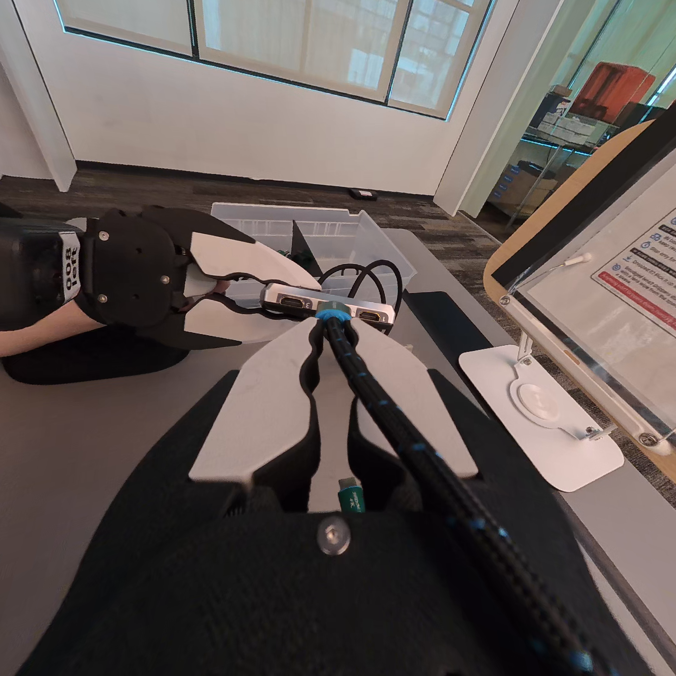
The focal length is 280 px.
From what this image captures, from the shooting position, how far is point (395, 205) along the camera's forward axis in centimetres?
304.2

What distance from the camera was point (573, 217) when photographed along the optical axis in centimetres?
33.6

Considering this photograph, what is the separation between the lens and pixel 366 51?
227.7cm

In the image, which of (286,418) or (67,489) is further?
(67,489)

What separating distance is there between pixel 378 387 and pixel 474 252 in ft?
9.620

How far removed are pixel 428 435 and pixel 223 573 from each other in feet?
0.169

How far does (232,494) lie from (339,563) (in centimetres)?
2.7

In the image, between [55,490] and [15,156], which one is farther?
[15,156]

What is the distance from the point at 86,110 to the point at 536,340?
294.9cm

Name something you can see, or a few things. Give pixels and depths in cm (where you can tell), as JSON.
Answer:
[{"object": "acrylic stand", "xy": [585, 311]}, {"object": "clear plastic bin", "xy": [384, 252]}, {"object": "blue collar", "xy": [331, 315], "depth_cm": 13.8}]

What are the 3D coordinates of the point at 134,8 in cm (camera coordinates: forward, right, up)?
(172.8, -123.9, 200.5)

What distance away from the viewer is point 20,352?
31.7cm

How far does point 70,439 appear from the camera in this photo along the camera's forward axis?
281 millimetres

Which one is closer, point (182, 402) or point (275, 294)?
point (275, 294)

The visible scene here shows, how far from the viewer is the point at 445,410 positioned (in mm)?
80

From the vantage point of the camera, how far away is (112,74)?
185.2 cm

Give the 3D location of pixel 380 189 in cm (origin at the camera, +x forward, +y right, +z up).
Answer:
(307.6, 45.6, 160.5)

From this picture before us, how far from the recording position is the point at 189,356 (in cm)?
37.4
